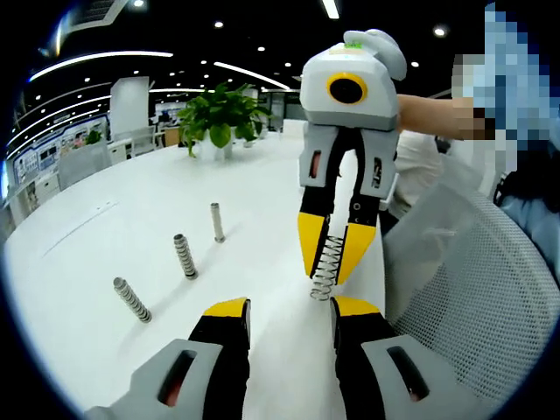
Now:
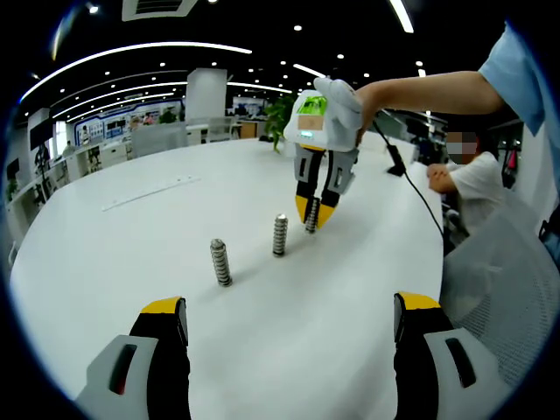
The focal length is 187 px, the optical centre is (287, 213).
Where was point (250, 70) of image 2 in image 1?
[171, 74]
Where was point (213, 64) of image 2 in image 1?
[136, 72]
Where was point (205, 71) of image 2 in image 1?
[127, 81]
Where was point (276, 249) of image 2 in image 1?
[186, 272]
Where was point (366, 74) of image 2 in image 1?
[287, 64]
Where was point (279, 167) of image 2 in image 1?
[196, 173]
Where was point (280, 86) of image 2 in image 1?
[201, 86]
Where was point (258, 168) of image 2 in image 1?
[173, 178]
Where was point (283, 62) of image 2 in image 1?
[203, 61]
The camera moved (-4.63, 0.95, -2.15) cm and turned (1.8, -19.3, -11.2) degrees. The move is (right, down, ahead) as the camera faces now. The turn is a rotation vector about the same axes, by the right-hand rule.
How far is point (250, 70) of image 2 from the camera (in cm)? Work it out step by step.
Match in image 1: (171, 74)
Lens distortion: too large to triangulate
Estimated depth: about 457.3 cm
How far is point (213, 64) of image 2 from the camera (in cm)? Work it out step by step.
Match in image 1: (136, 72)
Lens distortion: too large to triangulate
Estimated depth: about 369.8 cm
